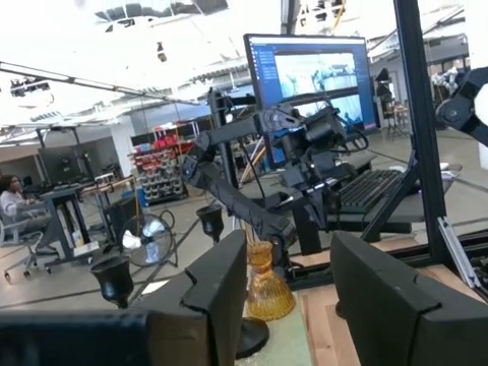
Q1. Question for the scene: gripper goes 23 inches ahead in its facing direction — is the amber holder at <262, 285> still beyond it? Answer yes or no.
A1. no

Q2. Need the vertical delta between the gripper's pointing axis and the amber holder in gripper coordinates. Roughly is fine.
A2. down: 9 inches

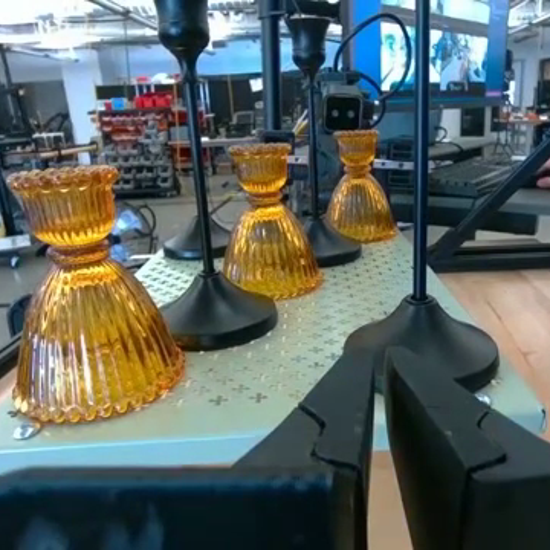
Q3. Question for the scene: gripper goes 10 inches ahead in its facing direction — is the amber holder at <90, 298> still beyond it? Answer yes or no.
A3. no

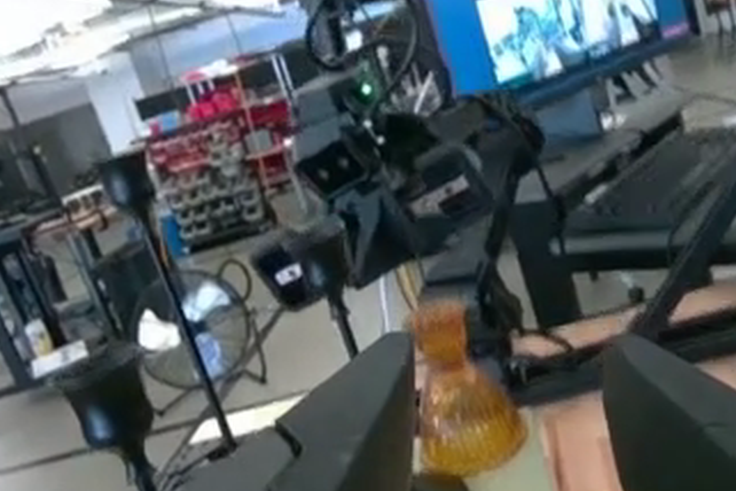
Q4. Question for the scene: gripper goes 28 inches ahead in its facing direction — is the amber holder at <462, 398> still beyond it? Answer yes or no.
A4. no

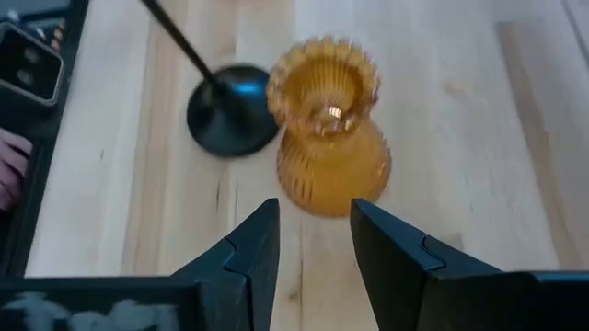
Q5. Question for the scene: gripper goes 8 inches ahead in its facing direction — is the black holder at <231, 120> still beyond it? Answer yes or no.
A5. no

